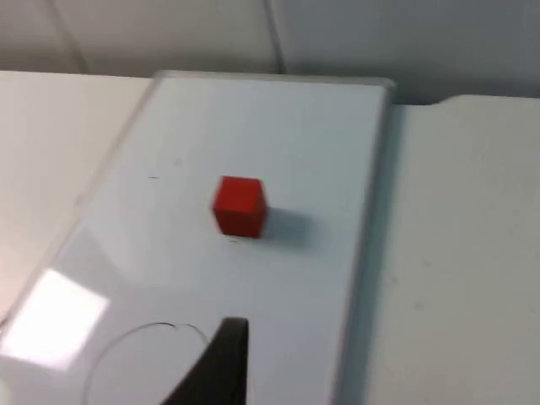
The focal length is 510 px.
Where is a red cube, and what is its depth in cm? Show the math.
Location: (239, 207)
Edges: (236, 236), (242, 178)
Apparent size = √((242 - 236)² + (236 - 178)²) = 58 px
Real size ≈ 7.0 cm
Distance from the camera = focal length · real size / apparent size = 510 · 7.0 / 58 = 61.6 cm
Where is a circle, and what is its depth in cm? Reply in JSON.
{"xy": [145, 363], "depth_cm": 53.8}
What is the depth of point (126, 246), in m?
0.645
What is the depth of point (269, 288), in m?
0.568
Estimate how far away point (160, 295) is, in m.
0.588
